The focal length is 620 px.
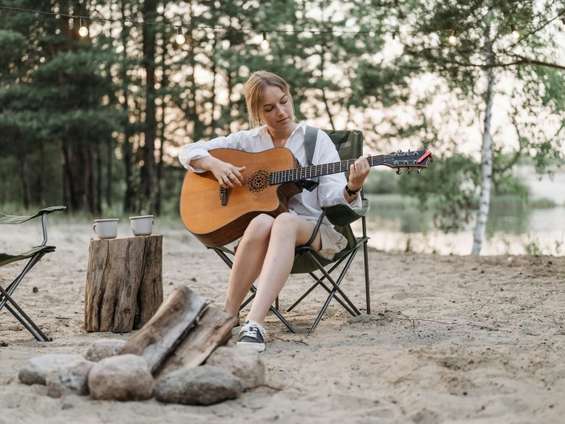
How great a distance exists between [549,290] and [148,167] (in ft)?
32.9

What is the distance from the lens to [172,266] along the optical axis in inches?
221

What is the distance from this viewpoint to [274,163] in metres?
2.95

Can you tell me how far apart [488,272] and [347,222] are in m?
2.42

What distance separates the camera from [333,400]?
1.90 meters

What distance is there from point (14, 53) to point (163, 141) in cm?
445

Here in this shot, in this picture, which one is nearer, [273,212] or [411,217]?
[273,212]

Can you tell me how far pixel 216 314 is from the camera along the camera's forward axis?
7.19ft

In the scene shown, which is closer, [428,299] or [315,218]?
[315,218]

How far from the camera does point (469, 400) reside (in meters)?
1.86

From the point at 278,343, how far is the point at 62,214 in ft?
31.3

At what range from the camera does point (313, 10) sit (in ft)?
41.8

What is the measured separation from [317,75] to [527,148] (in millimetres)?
5832

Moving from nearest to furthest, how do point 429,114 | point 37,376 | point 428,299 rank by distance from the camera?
point 37,376 < point 428,299 < point 429,114

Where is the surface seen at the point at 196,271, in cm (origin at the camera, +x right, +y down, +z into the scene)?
(-75, 52, 534)

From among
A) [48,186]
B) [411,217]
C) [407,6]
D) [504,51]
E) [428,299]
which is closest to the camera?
[428,299]

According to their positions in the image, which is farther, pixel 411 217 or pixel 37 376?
pixel 411 217

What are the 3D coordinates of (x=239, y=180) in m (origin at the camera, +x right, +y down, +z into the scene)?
(-0.20, -0.15, 2.96)

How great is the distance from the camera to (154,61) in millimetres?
12522

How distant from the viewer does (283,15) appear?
40.3ft

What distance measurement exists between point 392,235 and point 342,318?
26.8 ft

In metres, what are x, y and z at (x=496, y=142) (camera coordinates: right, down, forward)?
(2.95, -0.96, 8.59)

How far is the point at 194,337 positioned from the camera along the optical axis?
2125mm
